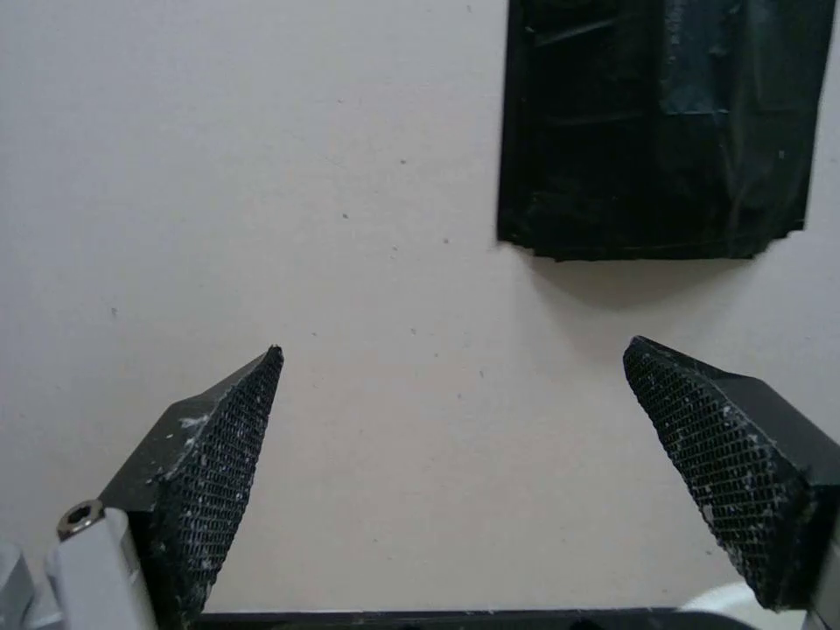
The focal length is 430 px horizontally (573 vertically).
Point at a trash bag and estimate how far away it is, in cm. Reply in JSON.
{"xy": [661, 116], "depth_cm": 38.1}
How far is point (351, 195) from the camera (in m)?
0.444
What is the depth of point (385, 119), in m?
0.430
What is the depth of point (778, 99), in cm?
39.3
